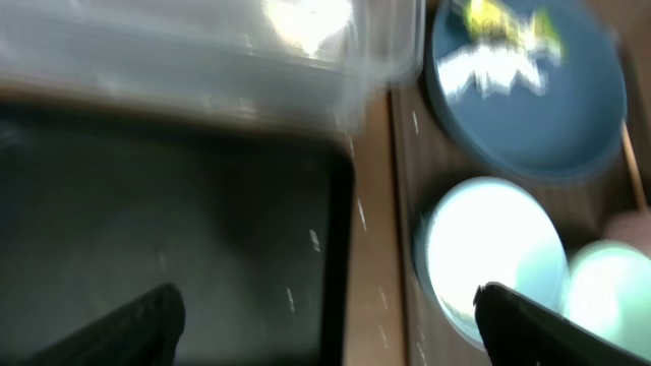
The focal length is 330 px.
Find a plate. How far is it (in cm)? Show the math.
Location: (529, 112)
Endpoints: (427, 90), (625, 90)
Span in the image = 625 - 427 = 198 px
Real span ≈ 19.0 cm
Depth = focal length * real span / span in the image = 330 * 19.0 / 198 = 31.7 cm
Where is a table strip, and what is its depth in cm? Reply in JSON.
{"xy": [372, 224], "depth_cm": 28.7}
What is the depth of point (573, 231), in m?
0.328
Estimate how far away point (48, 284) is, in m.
0.226
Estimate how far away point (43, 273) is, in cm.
22.7
